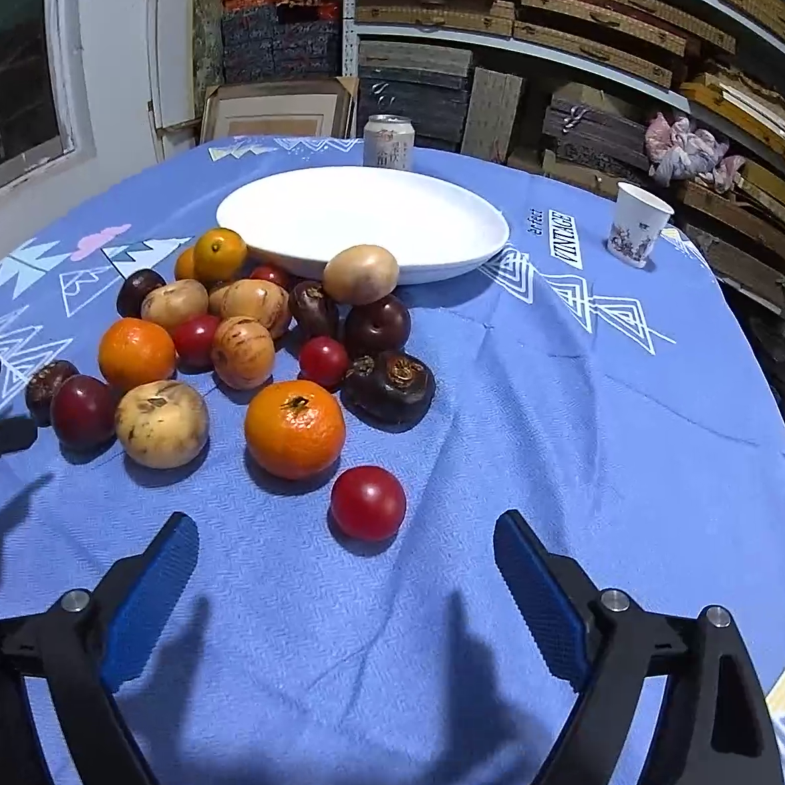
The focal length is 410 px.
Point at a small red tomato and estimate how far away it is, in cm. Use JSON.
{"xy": [369, 504], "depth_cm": 15.8}
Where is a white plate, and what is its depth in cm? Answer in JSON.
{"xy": [298, 218], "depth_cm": 37.5}
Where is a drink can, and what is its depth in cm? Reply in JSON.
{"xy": [387, 133], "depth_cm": 43.0}
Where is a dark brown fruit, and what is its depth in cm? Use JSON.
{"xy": [42, 387], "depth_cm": 19.9}
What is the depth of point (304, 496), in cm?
18.5
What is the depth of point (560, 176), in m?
1.092
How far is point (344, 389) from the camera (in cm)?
21.9
